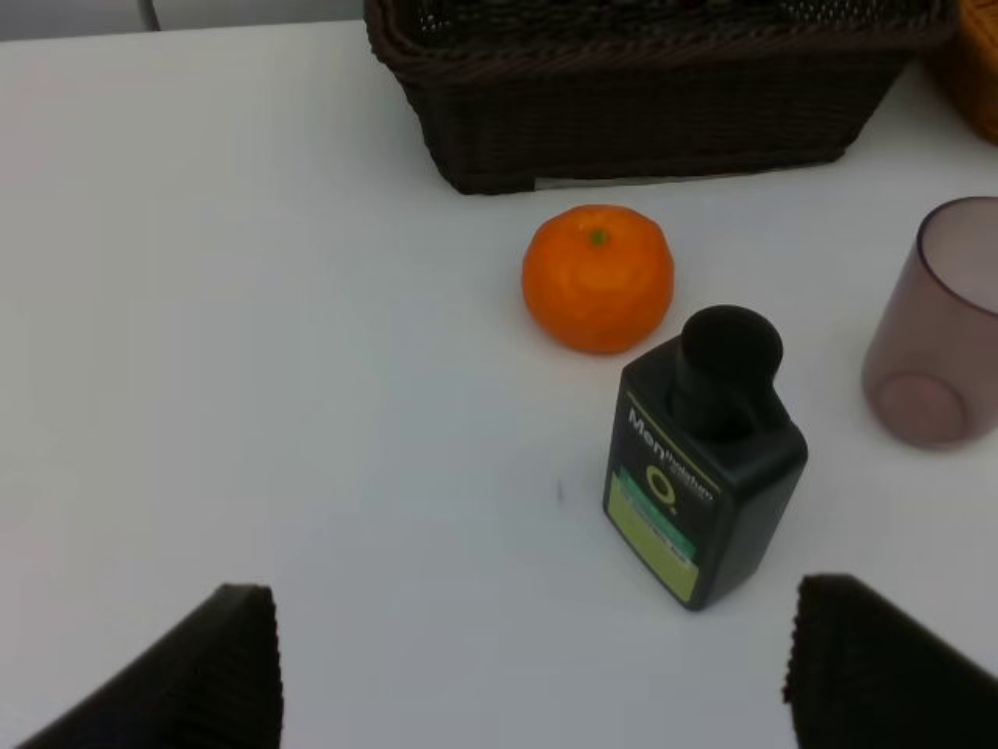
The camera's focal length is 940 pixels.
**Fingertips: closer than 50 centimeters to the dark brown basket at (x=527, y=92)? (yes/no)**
yes

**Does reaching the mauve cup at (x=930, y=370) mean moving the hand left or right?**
Easy: right.

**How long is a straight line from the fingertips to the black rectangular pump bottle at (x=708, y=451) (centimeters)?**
20.2 centimeters in a straight line.

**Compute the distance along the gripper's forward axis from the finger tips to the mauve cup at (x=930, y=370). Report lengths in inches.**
Close to 10.2 inches.

